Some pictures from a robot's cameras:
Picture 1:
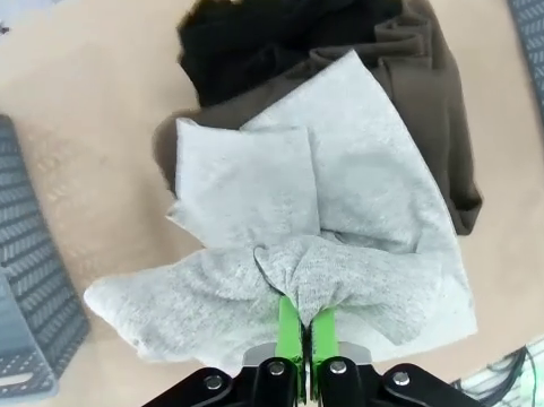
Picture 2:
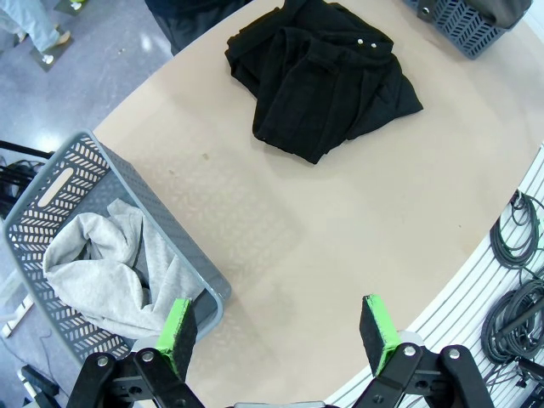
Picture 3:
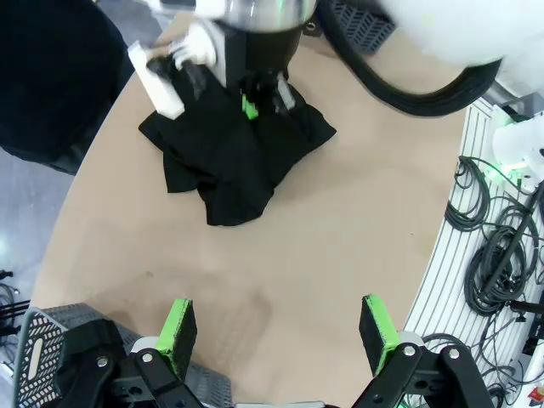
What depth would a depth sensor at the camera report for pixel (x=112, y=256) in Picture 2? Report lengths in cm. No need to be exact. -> 38cm.
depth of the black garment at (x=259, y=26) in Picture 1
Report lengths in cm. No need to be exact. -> 31cm.
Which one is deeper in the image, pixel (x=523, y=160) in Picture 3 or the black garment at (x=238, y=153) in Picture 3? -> Pixel (x=523, y=160) in Picture 3.
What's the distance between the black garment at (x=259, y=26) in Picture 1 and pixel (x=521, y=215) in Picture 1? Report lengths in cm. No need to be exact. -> 38cm.
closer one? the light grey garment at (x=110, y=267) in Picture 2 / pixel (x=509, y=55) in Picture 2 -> The light grey garment at (x=110, y=267) in Picture 2.
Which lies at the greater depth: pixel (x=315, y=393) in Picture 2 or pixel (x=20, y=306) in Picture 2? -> Pixel (x=20, y=306) in Picture 2.
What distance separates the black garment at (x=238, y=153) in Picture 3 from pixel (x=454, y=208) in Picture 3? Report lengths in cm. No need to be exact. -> 53cm.
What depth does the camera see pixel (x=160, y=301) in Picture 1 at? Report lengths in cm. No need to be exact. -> 15cm.
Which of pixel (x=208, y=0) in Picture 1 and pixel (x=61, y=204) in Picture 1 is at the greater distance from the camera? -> Pixel (x=61, y=204) in Picture 1.
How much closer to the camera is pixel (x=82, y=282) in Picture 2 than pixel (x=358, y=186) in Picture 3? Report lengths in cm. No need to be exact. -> 12cm.
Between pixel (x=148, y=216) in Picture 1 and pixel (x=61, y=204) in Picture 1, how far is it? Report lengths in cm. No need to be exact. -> 11cm.
